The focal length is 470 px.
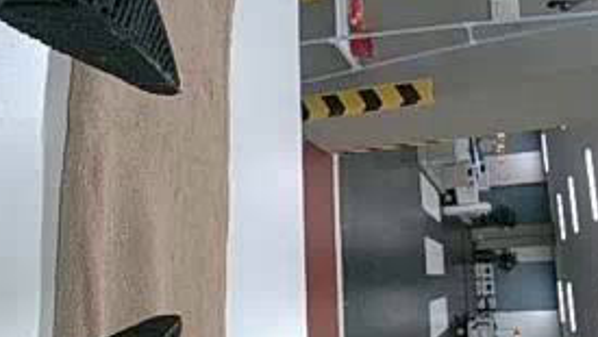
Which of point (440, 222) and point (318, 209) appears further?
point (440, 222)

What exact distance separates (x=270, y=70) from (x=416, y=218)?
5742mm

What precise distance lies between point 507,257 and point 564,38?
11.708 meters

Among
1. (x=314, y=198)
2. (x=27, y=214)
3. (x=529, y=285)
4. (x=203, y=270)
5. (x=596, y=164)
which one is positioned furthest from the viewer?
(x=529, y=285)

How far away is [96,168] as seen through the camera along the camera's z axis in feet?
0.986

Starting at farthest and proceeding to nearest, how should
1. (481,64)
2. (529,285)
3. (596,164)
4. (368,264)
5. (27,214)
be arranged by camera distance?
(529,285) → (596,164) → (368,264) → (481,64) → (27,214)

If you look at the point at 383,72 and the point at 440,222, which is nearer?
the point at 383,72

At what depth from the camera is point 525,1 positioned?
205.8 cm

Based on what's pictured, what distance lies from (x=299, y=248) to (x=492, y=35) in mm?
1862

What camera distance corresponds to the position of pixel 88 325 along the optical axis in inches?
10.94

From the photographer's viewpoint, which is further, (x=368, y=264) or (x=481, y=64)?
(x=368, y=264)

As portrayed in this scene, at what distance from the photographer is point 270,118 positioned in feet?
1.851

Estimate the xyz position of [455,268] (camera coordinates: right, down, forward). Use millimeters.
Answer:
(3184, 2031, 9157)

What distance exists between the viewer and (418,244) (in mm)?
5946

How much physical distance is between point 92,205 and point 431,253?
700.8cm

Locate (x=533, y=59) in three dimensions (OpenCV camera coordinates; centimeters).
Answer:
(103.4, -48.1, 199.0)

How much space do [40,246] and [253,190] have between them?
260mm

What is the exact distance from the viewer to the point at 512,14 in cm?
206.9

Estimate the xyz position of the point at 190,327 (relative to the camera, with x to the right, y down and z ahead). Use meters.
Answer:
(-0.083, 0.123, 0.370)

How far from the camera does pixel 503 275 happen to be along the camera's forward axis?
1221.3cm

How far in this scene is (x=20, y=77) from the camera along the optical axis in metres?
0.271

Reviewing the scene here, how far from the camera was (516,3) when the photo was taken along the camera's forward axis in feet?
6.798

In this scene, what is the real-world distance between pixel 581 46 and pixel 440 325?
5.712 m
